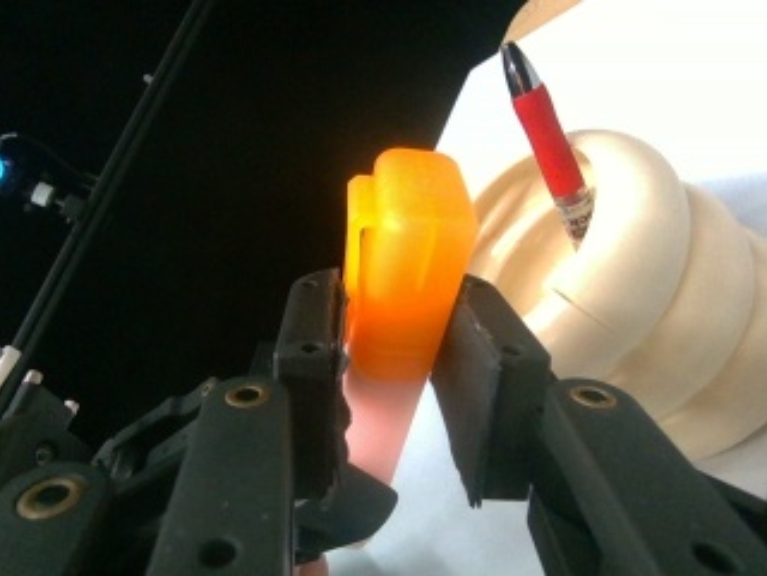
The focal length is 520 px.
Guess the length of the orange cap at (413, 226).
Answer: 0.044 meters
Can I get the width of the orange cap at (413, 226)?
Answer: 0.021 meters
